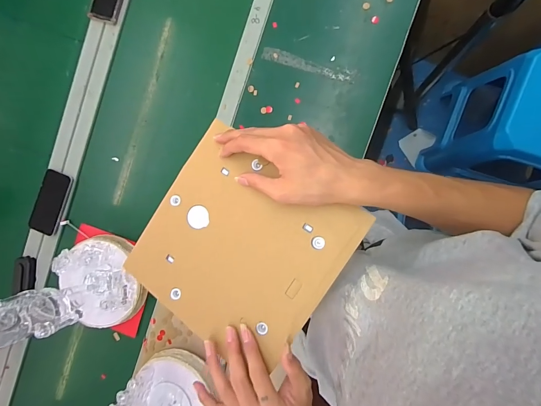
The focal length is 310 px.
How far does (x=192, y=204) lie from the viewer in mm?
361

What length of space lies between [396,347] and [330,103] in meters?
0.538

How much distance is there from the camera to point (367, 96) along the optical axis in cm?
64.6

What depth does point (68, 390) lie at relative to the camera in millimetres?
913

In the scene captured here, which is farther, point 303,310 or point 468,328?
point 303,310

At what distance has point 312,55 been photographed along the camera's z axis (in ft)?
2.167

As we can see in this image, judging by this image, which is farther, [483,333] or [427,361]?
[427,361]

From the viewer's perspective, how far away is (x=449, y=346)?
0.652 feet

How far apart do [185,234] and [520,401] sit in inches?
12.32

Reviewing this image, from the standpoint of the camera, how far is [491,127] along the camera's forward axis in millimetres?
895

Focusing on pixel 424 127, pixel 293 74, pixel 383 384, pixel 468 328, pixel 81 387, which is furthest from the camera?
pixel 424 127

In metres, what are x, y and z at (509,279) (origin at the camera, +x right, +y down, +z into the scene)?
(0.156, 0.050, 0.200)

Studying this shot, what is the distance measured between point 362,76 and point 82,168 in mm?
692

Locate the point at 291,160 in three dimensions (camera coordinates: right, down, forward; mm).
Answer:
(20, -41, 294)

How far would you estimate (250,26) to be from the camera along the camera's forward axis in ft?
2.239

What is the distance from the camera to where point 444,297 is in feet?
0.709

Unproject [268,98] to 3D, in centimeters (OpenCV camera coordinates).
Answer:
(-0.5, -23.1, 68.0)

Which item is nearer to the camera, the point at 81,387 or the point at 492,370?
the point at 492,370

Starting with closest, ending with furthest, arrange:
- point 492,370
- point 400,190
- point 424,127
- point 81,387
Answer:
point 492,370 < point 400,190 < point 81,387 < point 424,127

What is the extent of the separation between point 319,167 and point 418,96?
1068mm

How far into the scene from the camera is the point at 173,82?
2.472 ft

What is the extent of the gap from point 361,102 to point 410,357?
545 millimetres

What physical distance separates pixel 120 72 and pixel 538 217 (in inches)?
33.19
